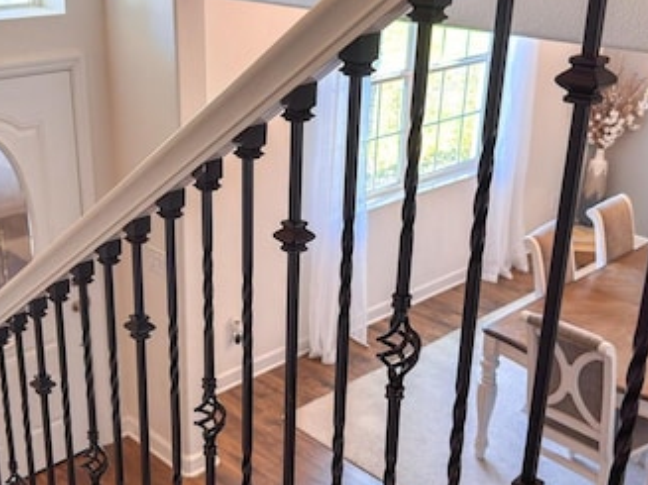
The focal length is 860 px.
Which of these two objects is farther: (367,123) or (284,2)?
(367,123)

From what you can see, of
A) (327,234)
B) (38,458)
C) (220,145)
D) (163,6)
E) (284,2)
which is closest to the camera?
(220,145)

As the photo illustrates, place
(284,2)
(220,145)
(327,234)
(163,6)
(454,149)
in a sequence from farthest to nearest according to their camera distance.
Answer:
(454,149)
(327,234)
(163,6)
(284,2)
(220,145)

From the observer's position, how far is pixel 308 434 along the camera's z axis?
4.60 metres

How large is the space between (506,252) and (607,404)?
11.1 feet

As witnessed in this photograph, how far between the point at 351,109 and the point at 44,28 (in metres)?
3.09

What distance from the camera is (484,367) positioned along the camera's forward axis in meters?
4.03

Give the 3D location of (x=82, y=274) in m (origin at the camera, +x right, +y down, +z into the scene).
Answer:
(-0.41, 0.05, 1.44)

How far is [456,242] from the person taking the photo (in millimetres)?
6455

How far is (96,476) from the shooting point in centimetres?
167

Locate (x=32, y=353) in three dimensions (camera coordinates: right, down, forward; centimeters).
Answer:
(-142, 54, 410)

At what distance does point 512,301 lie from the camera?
6232 millimetres

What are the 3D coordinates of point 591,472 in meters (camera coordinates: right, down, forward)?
(1.13, 0.97, 3.73)

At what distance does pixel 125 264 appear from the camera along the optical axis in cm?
408

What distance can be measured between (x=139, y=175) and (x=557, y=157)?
20.2 feet

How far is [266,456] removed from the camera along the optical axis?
4.40m

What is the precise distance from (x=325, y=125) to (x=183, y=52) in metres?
1.49

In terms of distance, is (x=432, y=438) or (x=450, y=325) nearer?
(x=432, y=438)

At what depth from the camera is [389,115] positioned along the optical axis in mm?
5546

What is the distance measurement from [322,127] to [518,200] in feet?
7.25

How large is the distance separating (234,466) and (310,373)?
1.00 m

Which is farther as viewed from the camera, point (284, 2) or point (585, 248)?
point (585, 248)

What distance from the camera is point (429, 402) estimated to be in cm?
482
